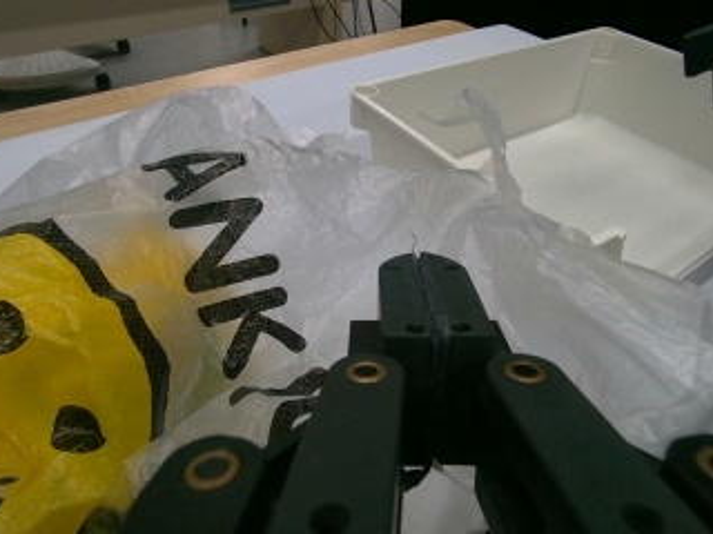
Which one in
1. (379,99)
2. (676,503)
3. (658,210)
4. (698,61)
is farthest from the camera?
(658,210)

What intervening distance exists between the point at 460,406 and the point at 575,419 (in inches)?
0.89

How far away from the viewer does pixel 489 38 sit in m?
0.63

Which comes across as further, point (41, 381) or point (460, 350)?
point (41, 381)

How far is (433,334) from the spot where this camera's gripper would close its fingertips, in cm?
3.3

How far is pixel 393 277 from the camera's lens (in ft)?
0.34

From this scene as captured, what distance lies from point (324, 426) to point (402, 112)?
1.056 feet

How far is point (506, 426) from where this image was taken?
2.51 inches

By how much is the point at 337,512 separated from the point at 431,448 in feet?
0.12

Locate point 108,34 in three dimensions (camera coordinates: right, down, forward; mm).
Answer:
(-670, -629, 1313)

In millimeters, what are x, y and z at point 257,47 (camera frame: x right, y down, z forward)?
(-429, -953, 2102)

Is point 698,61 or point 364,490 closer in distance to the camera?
point 364,490

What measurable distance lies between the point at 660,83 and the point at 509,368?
457 mm

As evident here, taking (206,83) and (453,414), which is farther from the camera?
(206,83)

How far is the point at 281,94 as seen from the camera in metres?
0.49

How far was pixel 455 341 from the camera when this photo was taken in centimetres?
7.7

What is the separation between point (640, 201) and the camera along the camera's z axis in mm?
378

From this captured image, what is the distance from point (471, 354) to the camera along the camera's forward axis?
0.08 metres

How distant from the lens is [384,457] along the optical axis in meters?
0.06

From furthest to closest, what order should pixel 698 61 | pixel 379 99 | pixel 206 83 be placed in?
pixel 206 83, pixel 379 99, pixel 698 61

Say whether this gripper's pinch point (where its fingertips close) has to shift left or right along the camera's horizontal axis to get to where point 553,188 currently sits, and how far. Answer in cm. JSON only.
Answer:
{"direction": "right", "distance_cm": 14.7}

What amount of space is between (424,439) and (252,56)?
2.19m

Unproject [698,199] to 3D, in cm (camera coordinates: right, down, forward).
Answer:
(27.8, -5.5, 38.3)

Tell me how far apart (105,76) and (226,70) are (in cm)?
149.3

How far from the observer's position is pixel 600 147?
0.43m

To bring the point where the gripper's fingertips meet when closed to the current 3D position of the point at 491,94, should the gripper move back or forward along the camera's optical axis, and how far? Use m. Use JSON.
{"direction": "forward", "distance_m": 0.281}

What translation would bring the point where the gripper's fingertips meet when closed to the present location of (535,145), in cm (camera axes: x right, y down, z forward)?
(15.0, -11.7, 31.8)
